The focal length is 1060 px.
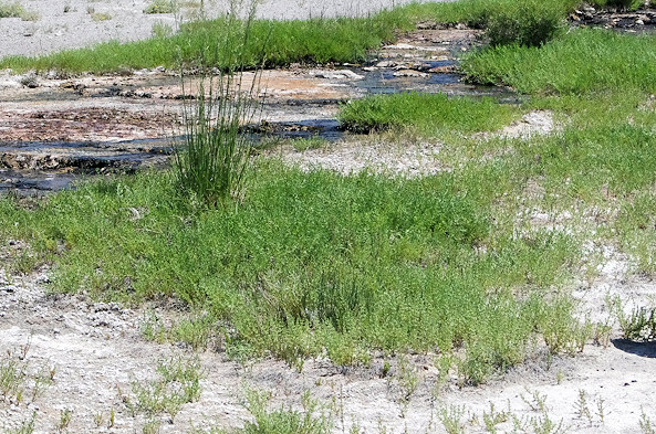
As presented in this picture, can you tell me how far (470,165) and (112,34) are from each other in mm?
8495

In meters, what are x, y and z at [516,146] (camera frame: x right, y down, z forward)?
(1.62, -0.62, 9.28)

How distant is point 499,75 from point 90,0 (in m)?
8.27

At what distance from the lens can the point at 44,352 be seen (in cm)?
522

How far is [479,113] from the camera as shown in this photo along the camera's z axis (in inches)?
419

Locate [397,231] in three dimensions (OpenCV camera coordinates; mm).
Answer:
(439, 88, 6807)

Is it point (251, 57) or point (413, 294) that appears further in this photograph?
point (251, 57)

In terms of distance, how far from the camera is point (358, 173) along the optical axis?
816cm

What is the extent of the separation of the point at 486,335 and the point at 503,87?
27.1ft

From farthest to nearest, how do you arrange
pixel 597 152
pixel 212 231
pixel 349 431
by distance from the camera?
pixel 597 152, pixel 212 231, pixel 349 431

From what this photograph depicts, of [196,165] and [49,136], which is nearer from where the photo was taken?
[196,165]

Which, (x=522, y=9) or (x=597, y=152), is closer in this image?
(x=597, y=152)

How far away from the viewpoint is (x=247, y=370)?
5061 millimetres

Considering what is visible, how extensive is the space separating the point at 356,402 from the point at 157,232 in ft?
8.18

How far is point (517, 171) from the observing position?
8.38 metres

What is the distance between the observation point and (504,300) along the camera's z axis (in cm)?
562

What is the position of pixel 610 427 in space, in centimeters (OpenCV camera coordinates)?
(112, 84, 438)

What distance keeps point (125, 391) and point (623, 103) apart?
25.2 ft

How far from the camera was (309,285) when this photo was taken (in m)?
5.80

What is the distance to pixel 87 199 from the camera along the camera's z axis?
737 centimetres

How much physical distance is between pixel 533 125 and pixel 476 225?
392 centimetres

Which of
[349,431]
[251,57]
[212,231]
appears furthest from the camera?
[251,57]

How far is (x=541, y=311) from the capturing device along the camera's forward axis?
17.8 feet
